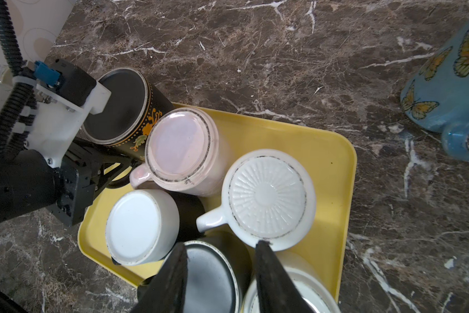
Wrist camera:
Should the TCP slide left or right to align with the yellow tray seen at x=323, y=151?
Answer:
right
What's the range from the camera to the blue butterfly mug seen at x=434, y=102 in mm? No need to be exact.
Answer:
204
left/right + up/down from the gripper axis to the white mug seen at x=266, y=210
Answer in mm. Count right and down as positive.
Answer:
[45, 43]
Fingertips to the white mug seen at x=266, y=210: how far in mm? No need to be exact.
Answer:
93
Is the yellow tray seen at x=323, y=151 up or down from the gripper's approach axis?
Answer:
down
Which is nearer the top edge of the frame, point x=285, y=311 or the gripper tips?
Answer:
the gripper tips
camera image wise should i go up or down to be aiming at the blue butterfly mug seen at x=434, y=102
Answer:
up
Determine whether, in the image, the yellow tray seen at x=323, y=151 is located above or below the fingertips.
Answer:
above
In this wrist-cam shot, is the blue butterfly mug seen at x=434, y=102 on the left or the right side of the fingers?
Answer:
right
